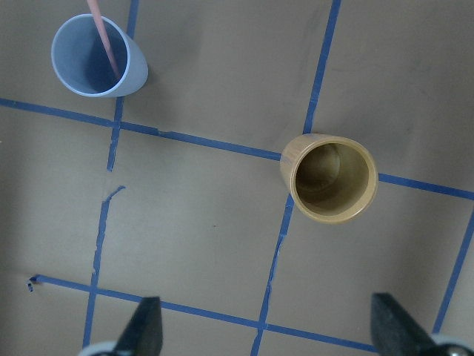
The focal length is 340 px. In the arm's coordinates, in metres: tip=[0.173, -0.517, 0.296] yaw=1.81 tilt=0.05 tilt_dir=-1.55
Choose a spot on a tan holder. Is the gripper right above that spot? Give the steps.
Tan holder: pixel (331, 178)
Where the gripper would land: (259, 199)
Error right in the image ≈ 0.090 m
Error up in the image ≈ 0.028 m
Image right, in the arm's axes = (cos(yaw), sin(yaw)) = (cos(1.81), sin(1.81)) = (-0.237, 0.972)
Image up, in the arm's axes = (-sin(yaw), cos(yaw)) = (-0.972, -0.237)
Move = error right · image right + error up · image up = 0.090 · (-0.237, 0.972) + 0.028 · (-0.972, -0.237) = (-0.049, 0.081) m
Goal = tip + move = (0.173, -0.517) + (-0.049, 0.081) = (0.124, -0.436) m
Distance to move = √((-0.049)² + 0.081²) = 0.095 m
Lined up (within 0.02 m)? 0.095 ≥ 0.02, so no
